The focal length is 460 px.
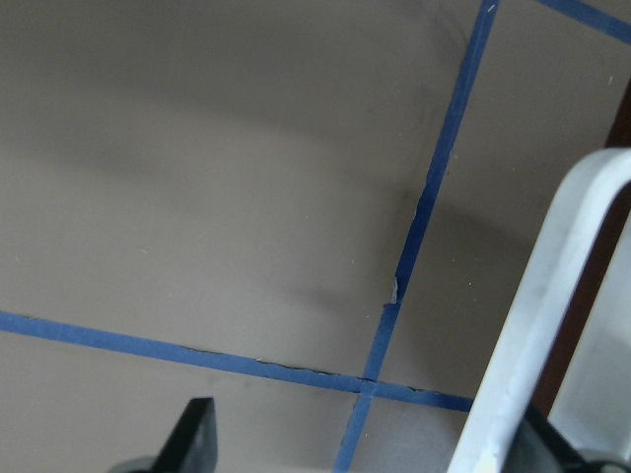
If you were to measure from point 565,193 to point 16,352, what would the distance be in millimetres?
265

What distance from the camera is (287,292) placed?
258 mm

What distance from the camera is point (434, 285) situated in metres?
0.276

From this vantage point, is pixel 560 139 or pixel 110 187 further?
pixel 560 139

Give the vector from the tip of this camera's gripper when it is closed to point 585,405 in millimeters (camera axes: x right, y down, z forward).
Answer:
(87, 3, 8)

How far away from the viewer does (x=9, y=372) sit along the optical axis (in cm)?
23.7

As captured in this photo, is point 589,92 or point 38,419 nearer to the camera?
point 38,419

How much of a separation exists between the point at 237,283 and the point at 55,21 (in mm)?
153

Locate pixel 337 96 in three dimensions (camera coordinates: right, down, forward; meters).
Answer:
(0.009, -0.073, 0.242)

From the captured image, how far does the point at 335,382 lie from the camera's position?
0.904 ft

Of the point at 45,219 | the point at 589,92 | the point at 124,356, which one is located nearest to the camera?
the point at 45,219

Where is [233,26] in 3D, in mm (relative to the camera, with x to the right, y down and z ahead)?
(-43, -103, 225)

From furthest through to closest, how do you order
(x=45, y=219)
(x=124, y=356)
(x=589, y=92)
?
(x=589, y=92), (x=124, y=356), (x=45, y=219)

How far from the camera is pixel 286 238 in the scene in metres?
0.252

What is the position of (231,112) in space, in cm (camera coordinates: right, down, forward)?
(-4.6, -6.2, 23.3)

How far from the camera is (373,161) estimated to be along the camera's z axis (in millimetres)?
253

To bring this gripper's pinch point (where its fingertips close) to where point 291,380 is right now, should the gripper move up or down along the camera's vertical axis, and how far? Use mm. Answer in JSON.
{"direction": "down", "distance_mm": 27}

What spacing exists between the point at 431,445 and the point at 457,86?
22.6 cm

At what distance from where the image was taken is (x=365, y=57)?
240mm

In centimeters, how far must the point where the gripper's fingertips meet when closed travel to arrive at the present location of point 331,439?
14.1

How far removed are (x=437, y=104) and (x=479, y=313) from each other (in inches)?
5.16

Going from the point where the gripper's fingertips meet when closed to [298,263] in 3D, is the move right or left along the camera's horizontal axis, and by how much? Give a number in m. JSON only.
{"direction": "left", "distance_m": 0.024}

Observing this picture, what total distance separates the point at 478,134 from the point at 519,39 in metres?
0.056

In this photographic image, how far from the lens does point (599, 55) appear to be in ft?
0.875

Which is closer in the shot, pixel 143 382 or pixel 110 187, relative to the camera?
pixel 110 187

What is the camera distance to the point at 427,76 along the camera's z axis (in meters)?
0.249

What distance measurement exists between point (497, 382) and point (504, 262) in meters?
0.156
